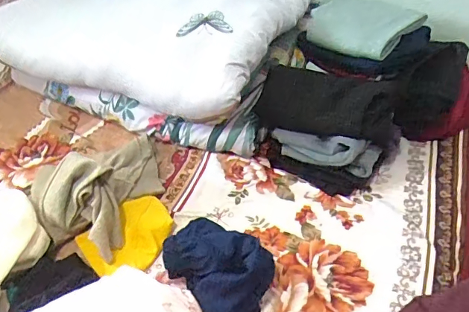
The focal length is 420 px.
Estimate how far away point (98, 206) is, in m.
0.79
